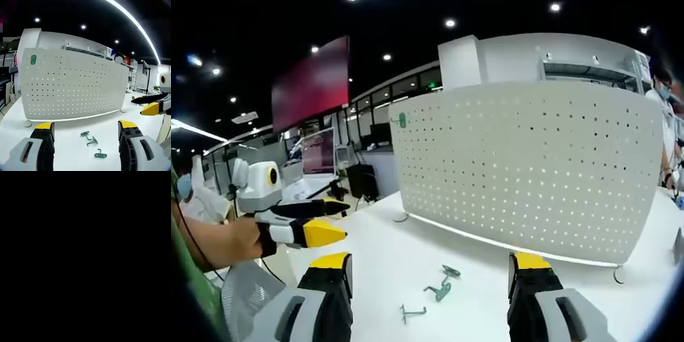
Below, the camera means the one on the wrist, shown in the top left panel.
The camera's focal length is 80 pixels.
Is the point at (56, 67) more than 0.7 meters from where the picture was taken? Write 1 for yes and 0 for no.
0

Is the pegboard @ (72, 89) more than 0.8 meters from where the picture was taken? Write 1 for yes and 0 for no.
0

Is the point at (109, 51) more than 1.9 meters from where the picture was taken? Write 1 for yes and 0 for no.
1

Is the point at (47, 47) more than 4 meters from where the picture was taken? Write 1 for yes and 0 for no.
0

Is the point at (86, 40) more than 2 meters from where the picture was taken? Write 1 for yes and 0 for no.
1

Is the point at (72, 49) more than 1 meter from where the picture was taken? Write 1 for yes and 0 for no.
1

